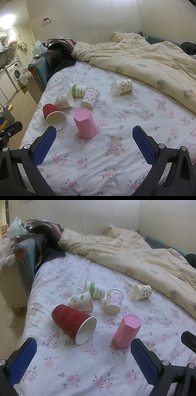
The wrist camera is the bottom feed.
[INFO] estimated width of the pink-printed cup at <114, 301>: 5.8 centimetres
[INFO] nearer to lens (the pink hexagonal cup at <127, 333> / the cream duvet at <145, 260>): The pink hexagonal cup
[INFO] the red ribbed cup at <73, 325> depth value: 27.1 centimetres
